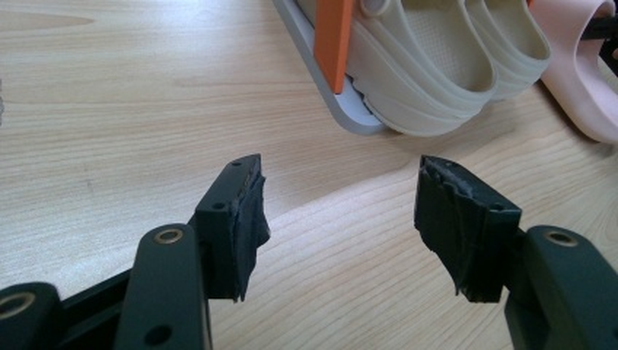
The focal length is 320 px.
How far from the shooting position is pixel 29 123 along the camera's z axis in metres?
0.158

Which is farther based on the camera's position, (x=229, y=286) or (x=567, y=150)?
(x=567, y=150)

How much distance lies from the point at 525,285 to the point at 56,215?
0.594 feet

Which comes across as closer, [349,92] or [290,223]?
[290,223]

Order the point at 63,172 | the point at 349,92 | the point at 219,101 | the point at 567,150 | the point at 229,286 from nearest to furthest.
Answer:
the point at 229,286, the point at 63,172, the point at 219,101, the point at 349,92, the point at 567,150

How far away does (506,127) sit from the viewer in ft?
1.046

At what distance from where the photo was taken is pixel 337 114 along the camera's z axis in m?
0.232

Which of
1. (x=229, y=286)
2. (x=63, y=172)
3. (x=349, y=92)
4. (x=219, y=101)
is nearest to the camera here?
(x=229, y=286)

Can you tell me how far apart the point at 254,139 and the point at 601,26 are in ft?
1.487

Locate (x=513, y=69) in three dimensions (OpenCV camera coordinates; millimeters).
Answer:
(169, -86, 256)

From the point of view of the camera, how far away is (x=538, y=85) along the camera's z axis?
38.7cm

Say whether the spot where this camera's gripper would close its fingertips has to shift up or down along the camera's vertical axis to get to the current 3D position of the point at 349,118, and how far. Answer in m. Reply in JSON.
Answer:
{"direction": "up", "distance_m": 0.046}

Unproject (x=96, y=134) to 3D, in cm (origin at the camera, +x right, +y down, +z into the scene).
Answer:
(-11.2, -2.1, 16.7)

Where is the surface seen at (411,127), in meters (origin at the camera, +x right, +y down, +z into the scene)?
(0.073, -0.033, 0.221)

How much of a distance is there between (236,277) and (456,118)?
0.621 feet

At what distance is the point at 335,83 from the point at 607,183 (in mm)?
341

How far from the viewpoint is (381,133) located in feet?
0.811

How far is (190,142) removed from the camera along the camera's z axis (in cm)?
18.5

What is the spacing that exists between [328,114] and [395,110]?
48 mm

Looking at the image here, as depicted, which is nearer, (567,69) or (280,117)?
(280,117)

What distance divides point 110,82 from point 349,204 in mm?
162

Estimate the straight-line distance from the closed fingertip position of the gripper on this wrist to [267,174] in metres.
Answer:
0.090

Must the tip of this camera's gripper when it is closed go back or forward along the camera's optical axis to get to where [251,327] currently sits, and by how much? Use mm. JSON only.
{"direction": "forward", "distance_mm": 42}

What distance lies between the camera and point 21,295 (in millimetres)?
54

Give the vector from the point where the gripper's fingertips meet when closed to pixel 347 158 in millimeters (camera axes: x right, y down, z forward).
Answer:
(18, -18, 111)

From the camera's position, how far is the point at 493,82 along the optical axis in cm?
21.6

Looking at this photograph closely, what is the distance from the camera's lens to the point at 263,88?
8.79 inches
